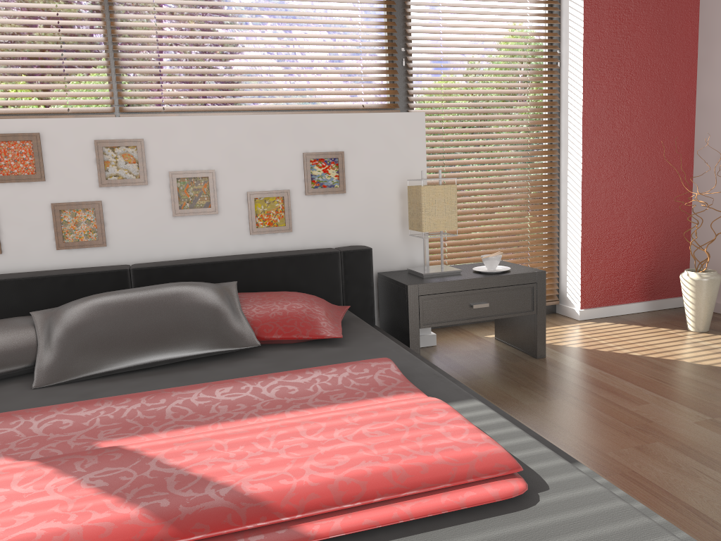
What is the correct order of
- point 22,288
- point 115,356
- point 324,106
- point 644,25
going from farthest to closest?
point 644,25 → point 324,106 → point 22,288 → point 115,356

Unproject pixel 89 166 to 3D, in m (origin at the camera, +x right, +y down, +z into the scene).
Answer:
(-1.17, -0.45, 2.68)

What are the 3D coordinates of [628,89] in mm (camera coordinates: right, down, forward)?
(1532, -1033, 3570)

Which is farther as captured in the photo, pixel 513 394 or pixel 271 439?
pixel 513 394

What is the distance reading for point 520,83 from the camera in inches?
141

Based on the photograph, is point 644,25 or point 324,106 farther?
point 644,25

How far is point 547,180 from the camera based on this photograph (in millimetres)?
3713

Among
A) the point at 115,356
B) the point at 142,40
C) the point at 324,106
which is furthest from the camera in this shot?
the point at 324,106

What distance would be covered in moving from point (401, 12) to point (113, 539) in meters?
3.00

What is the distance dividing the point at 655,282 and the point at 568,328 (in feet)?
2.47

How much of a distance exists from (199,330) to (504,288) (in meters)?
1.43

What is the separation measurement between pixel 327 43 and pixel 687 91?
2.17 meters

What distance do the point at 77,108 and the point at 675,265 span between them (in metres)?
3.47

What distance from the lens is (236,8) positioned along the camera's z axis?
10.2ft

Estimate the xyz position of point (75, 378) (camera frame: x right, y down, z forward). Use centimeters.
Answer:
(-89, 34, 195)

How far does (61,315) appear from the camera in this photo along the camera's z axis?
211 centimetres

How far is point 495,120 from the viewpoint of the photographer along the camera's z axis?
3.61 m

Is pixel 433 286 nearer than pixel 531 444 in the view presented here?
No

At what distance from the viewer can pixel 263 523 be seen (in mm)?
1061

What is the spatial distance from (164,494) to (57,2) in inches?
102

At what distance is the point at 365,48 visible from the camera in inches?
131

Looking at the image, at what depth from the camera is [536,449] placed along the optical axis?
1.36 m

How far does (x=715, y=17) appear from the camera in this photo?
354cm
